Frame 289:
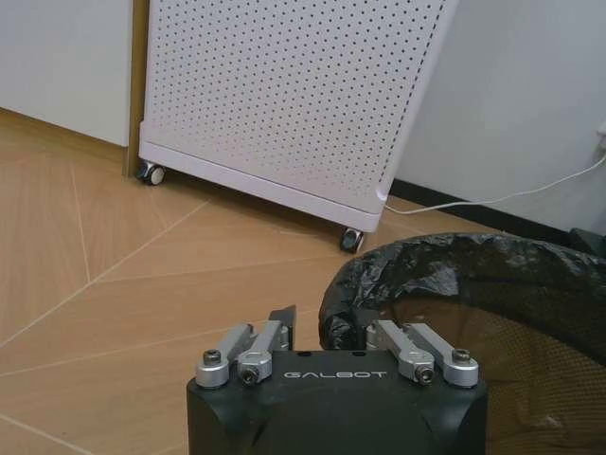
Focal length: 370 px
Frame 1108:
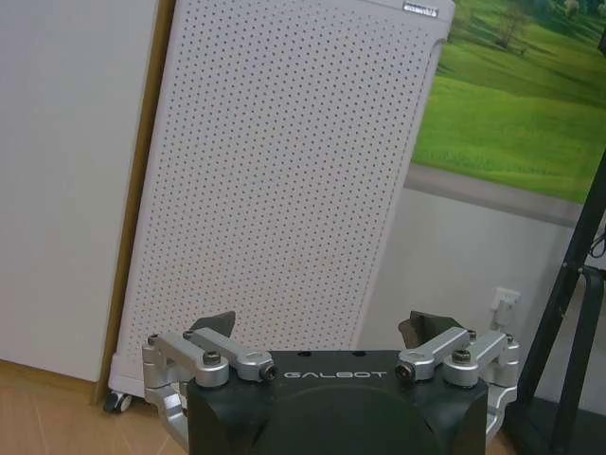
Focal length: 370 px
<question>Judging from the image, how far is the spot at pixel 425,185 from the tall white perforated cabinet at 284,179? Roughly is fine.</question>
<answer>0.65 m</answer>
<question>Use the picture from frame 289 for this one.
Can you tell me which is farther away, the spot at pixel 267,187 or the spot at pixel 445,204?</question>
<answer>The spot at pixel 445,204 is further.</answer>
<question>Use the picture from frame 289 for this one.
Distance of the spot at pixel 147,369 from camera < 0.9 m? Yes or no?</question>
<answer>yes</answer>
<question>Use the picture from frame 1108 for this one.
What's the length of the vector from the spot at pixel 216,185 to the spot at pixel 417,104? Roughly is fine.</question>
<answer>I'd say 0.45 m.</answer>
